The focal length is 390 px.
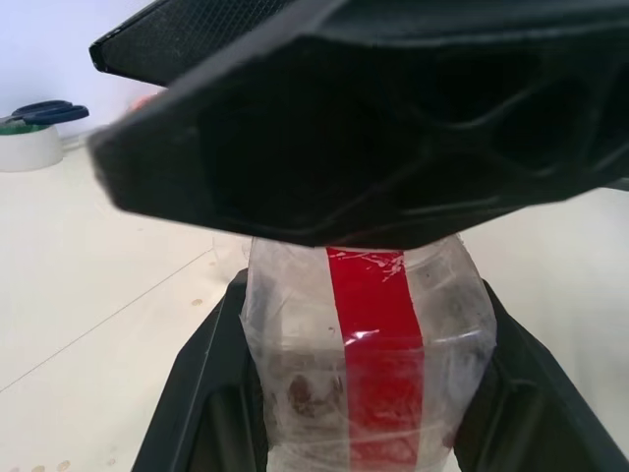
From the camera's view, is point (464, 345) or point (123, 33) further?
point (123, 33)

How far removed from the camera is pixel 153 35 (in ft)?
0.26

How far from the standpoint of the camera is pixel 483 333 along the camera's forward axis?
0.06 m

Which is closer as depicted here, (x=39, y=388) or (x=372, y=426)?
(x=372, y=426)

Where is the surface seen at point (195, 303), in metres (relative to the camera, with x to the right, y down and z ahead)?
(-0.089, 0.049, 0.289)

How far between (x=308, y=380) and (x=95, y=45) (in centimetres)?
8.2

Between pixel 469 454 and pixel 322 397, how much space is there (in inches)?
1.08

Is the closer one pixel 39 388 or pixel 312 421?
pixel 312 421

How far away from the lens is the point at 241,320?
0.222 ft

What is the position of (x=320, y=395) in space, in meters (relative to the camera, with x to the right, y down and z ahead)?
(0.001, 0.025, 0.061)

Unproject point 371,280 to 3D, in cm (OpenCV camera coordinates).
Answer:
(0.9, 0.7, 6.1)

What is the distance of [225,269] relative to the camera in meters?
0.33

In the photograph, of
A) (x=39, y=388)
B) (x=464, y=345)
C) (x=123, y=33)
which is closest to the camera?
(x=464, y=345)

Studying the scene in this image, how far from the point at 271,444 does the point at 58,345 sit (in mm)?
240

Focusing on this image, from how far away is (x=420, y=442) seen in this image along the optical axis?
0.07 meters

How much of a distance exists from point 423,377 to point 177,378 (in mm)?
38

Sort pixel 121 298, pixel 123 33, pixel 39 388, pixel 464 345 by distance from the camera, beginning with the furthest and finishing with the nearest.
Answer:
pixel 121 298, pixel 39 388, pixel 123 33, pixel 464 345

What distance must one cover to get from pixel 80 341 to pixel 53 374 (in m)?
0.03

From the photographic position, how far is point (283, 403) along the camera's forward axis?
0.06 metres

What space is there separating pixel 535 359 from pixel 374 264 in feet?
0.10

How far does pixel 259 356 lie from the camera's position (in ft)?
0.20

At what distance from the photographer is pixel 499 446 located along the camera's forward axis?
2.38 inches

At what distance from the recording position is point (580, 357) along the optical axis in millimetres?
253
